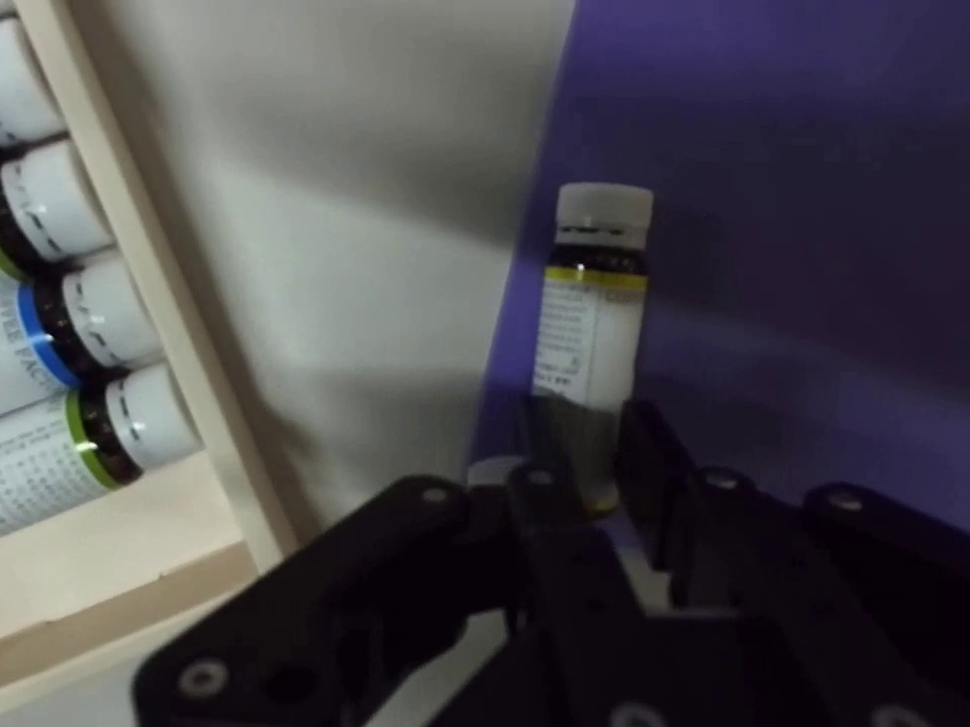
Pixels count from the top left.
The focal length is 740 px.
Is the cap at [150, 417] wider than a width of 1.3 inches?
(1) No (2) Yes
(1) No
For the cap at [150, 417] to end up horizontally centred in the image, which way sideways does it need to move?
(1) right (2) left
(1) right
